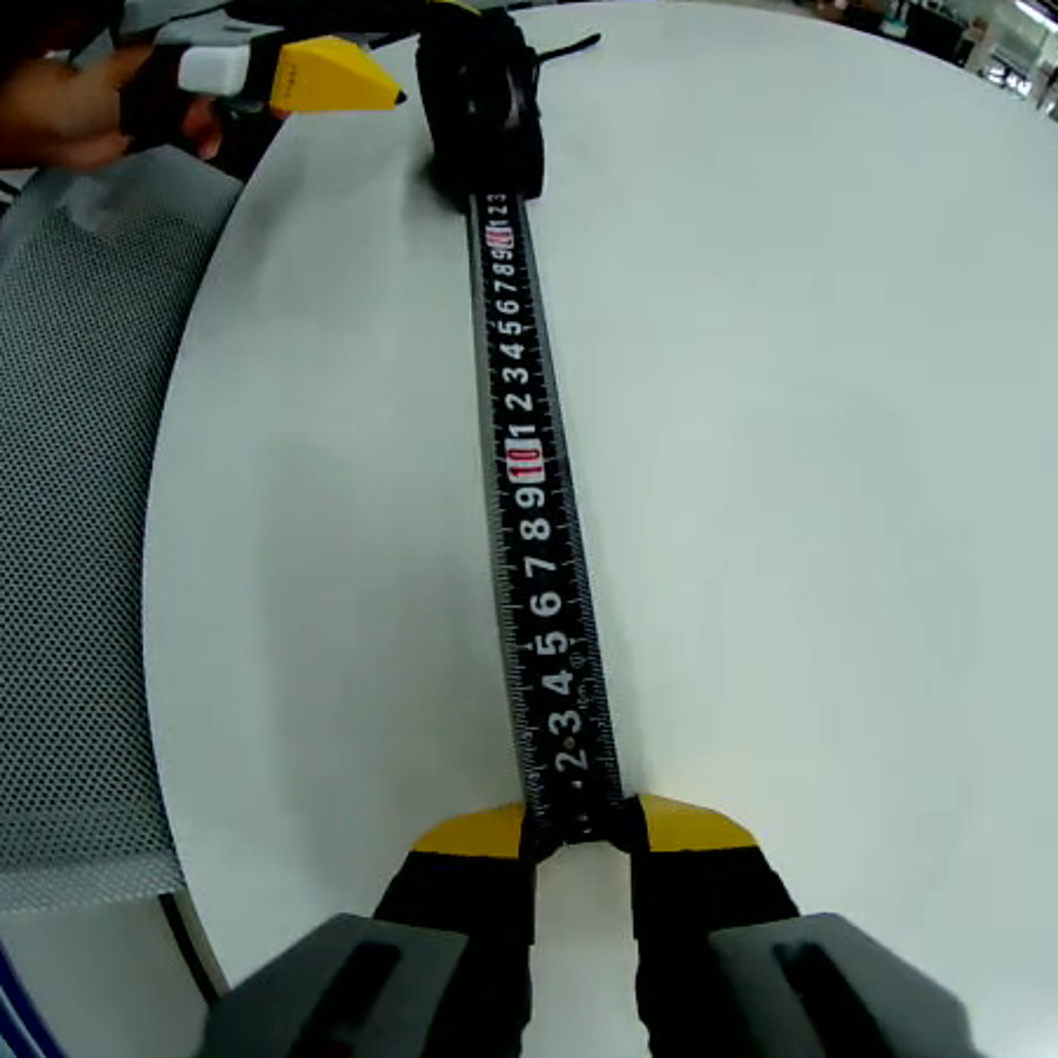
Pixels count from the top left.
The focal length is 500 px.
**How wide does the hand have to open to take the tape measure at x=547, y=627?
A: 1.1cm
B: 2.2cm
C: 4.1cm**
B

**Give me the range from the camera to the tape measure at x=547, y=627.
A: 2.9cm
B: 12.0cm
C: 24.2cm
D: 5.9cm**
B

